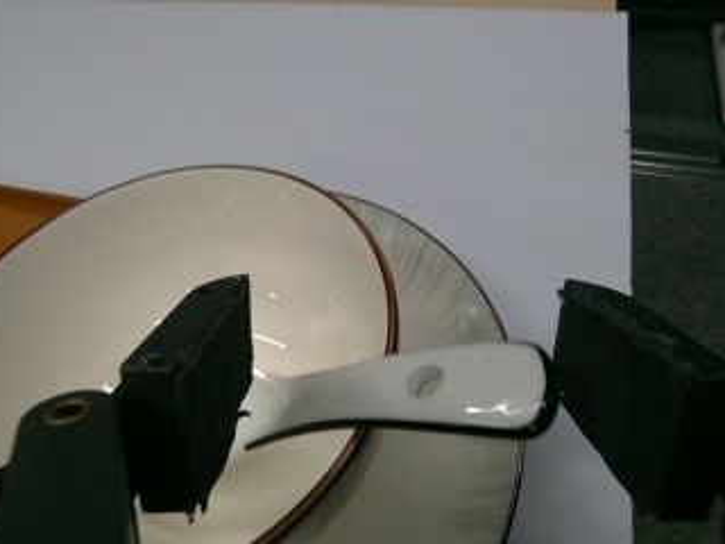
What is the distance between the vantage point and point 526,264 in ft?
0.682

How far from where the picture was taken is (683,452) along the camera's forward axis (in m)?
0.067

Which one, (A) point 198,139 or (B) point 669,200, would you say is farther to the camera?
(B) point 669,200

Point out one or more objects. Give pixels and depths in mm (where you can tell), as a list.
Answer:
- white spoon (408,397)
- bowl (103,295): 144 mm

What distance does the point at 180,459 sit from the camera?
68 mm

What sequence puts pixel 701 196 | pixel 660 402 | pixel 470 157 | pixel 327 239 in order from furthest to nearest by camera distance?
1. pixel 701 196
2. pixel 470 157
3. pixel 327 239
4. pixel 660 402

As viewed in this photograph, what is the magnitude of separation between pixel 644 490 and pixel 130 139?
1.009 feet

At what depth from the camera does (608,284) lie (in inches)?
7.80

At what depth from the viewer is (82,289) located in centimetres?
14.1

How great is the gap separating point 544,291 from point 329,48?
229 mm

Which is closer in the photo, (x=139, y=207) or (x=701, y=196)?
(x=139, y=207)

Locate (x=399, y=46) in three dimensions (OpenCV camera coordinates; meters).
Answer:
(0.025, -0.150, 0.326)

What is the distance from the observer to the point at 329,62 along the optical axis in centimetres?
32.2

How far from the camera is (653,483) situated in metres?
0.070

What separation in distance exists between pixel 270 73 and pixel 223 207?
20.7 centimetres

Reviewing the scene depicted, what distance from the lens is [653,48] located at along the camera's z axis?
5.193 ft

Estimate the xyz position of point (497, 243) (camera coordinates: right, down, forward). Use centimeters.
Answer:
(5.9, -1.2, 21.6)

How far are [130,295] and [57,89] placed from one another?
27.6 cm
